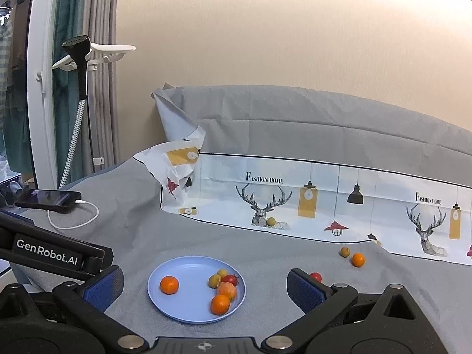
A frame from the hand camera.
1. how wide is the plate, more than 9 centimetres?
Yep
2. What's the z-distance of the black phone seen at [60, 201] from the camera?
47.0 centimetres
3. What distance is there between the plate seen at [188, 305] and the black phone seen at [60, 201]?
33.8 centimetres
